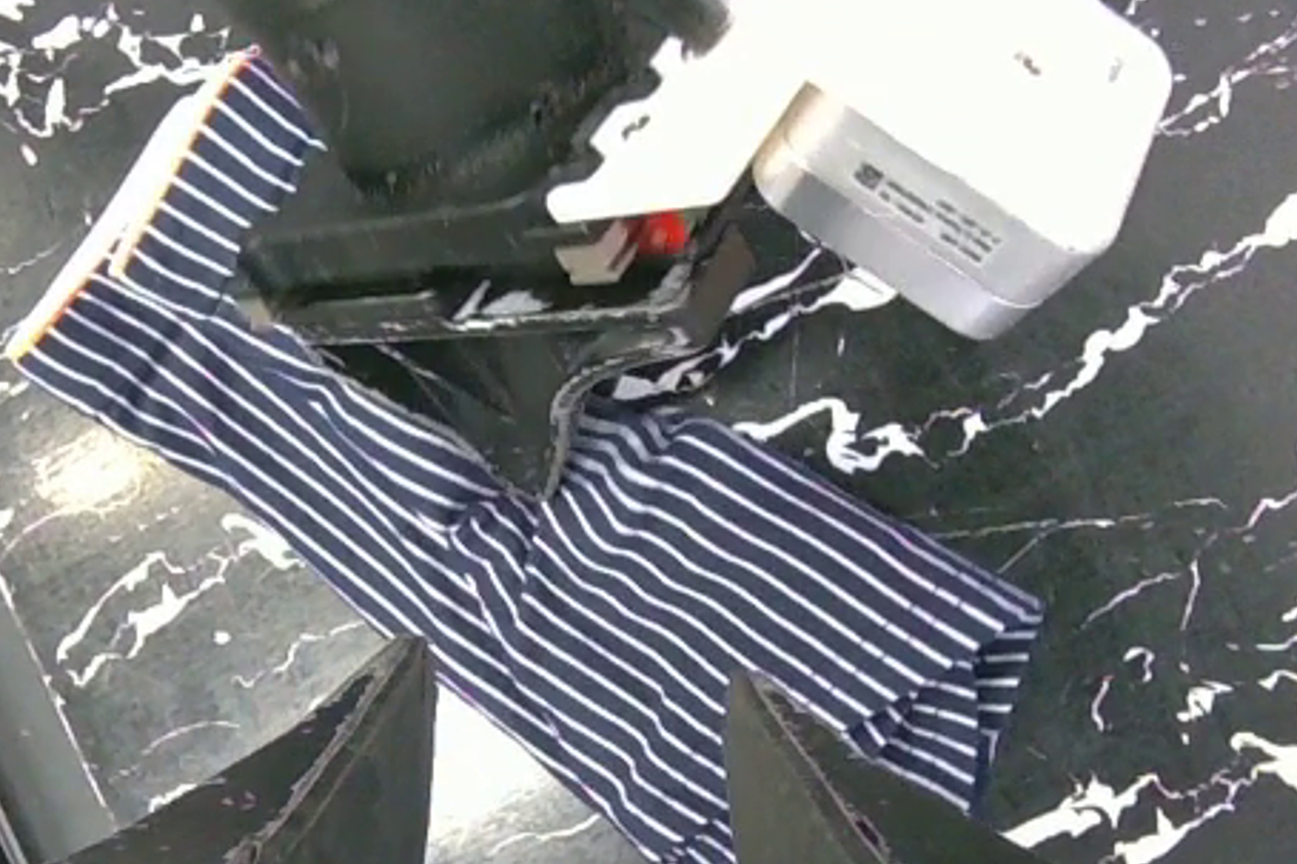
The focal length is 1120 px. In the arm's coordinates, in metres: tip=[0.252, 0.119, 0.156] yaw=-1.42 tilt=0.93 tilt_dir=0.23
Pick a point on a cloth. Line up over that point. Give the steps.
Cloth: at (591, 617)
Going straight down, the gripper lands at: (633, 658)
Gap right in the image ~ -0.011 m
Gap up in the image ~ 0.011 m
Image right, in the arm's axes = (cos(yaw), sin(yaw)) = (cos(-1.42), sin(-1.42)) = (0.150, -0.989)
Image up, in the arm's axes = (-sin(yaw), cos(yaw)) = (0.989, 0.150)
Move = gap right * image right + gap up * image up = -0.011 * (0.150, -0.989) + 0.011 * (0.989, 0.150) = (0.009, 0.013) m
Target = tip + move = (0.252, 0.119) + (0.009, 0.013) = (0.261, 0.132) m
Length of the move = sqrt(0.009**2 + 0.013**2) = 0.016 m
Lined up before moving (within 0.02 m)? 0.016 < 0.02, so yes
